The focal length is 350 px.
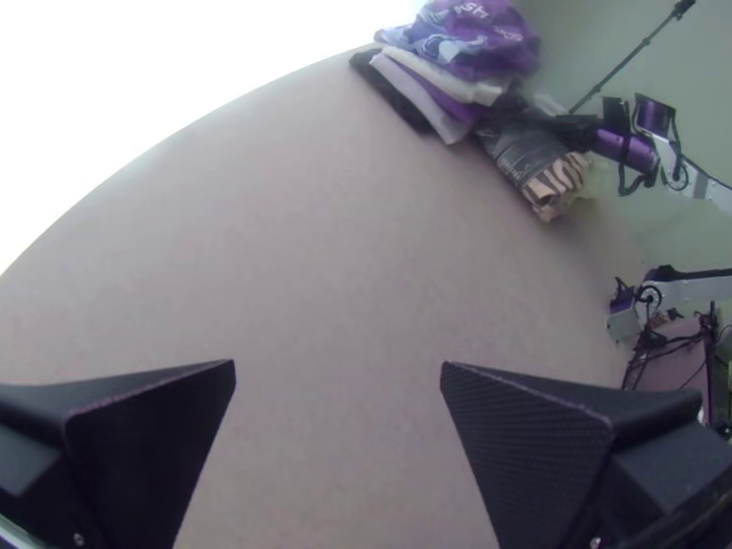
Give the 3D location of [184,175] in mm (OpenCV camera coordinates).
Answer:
(-203, -114, 347)

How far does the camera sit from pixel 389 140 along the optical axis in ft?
1.52

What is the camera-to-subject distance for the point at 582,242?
0.55 metres

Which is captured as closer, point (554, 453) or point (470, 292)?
point (554, 453)

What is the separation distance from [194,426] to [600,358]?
0.60 meters

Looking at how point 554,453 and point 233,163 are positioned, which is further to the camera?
point 233,163

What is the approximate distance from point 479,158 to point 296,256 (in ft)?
1.13

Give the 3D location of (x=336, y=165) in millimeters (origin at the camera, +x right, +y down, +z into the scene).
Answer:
(-36, -135, 418)

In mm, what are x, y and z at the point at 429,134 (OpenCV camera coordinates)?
(99, -211, 498)

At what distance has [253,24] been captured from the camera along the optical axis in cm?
44.5

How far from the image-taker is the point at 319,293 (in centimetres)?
35.5

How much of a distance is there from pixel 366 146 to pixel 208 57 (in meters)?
0.28

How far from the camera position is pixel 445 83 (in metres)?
0.43

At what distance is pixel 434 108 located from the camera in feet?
1.53

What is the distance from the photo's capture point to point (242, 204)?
1.179 feet

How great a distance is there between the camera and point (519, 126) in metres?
0.53

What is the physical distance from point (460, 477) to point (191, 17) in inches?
26.23

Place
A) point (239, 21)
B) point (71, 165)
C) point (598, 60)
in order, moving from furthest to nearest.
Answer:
1. point (598, 60)
2. point (239, 21)
3. point (71, 165)

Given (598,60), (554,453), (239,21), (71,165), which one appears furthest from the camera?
(598,60)

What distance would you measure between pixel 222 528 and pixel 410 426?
0.22 metres

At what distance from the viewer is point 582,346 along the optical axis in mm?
470

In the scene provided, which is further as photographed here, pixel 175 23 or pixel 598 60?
pixel 598 60

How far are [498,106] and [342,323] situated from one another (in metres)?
0.48
